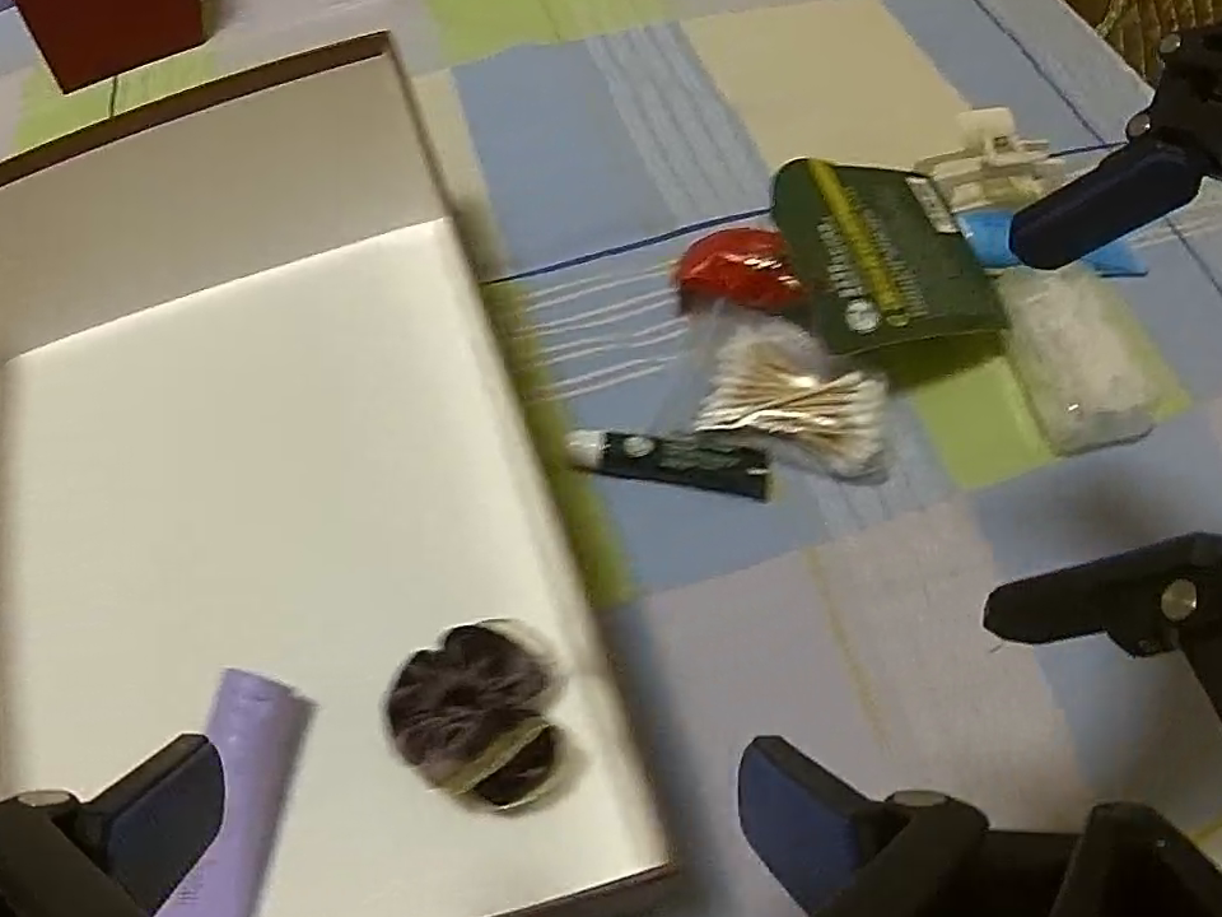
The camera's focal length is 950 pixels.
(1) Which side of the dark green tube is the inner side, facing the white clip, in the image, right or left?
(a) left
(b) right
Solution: b
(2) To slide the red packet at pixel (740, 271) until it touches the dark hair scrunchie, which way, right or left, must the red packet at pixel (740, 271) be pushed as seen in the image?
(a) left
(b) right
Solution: a
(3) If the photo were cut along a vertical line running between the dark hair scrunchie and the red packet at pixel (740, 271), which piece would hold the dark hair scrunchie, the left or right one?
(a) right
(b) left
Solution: b
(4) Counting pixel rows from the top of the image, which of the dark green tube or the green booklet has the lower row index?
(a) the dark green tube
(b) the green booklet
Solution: b
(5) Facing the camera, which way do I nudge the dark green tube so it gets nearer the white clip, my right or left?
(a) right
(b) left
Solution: b
